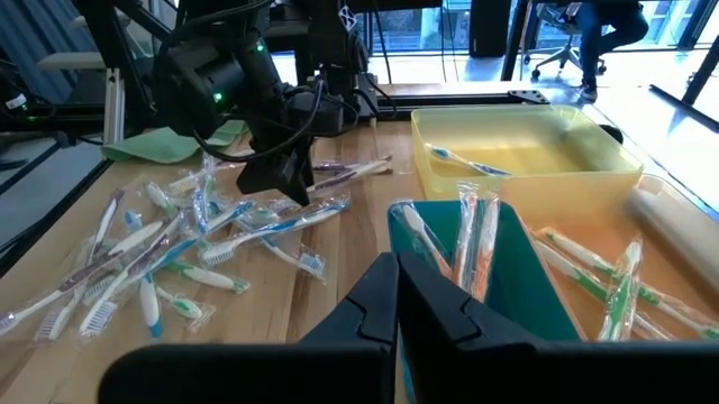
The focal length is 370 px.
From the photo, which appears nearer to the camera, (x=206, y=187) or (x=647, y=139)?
(x=206, y=187)

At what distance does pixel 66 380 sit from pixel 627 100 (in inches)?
139.95

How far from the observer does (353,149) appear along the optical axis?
580mm

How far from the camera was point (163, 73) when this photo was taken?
0.979ft

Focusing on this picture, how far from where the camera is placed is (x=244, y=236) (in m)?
0.409

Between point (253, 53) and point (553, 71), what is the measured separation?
3607 millimetres

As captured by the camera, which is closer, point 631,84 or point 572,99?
point 572,99

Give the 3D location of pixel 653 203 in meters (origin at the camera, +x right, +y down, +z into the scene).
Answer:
(0.326, 0.002, 0.410)

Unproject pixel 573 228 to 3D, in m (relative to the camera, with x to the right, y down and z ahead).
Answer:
(0.247, 0.032, 0.431)

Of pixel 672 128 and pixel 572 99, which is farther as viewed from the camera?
pixel 572 99

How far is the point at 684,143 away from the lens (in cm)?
228.9

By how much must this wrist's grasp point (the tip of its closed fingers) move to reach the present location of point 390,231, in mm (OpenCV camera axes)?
(12, 11, 243)

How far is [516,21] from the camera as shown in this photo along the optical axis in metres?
2.294

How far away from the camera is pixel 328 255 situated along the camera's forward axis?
403 millimetres

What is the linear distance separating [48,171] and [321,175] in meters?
2.371

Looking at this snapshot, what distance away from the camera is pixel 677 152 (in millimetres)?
2207

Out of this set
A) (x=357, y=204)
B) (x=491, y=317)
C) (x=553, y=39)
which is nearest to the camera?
(x=491, y=317)

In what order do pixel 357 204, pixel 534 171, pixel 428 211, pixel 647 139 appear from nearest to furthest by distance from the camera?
pixel 428 211
pixel 357 204
pixel 534 171
pixel 647 139

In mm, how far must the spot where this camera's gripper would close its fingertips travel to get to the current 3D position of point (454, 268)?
228

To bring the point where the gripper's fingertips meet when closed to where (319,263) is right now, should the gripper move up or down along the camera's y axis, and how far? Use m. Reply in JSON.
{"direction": "down", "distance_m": 0.048}

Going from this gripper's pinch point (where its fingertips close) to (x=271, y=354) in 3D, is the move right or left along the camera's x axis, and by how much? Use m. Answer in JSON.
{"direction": "left", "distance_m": 0.020}

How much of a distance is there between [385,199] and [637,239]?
29.7cm

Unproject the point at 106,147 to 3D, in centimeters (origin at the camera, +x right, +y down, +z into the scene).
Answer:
(-40.1, -8.3, 55.4)

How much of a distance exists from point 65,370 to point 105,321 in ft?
0.146

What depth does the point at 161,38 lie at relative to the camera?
1.850 ft

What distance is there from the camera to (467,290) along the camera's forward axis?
311mm

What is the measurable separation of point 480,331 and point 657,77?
13.379 feet
